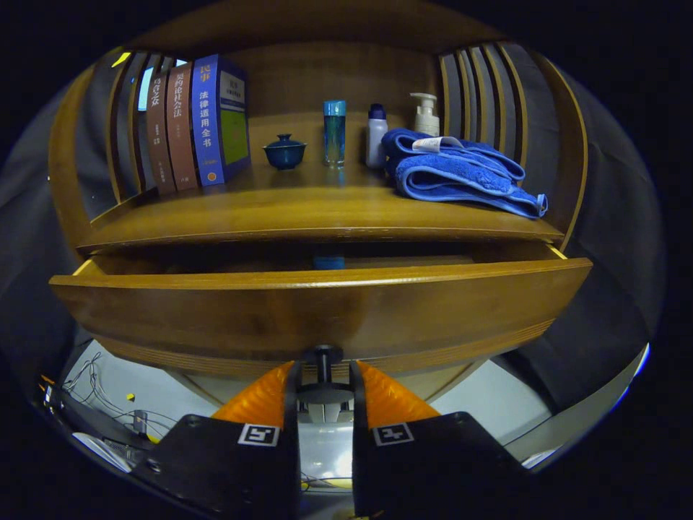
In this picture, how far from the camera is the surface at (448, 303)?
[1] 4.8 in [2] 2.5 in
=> 1
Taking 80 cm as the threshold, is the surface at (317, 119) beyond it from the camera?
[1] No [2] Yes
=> 1
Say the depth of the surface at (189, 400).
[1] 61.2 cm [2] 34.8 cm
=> 1
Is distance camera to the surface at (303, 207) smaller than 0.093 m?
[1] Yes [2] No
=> 2
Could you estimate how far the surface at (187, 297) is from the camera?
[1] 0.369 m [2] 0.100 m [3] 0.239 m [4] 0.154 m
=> 2
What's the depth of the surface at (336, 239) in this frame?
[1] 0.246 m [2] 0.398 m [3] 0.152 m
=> 3
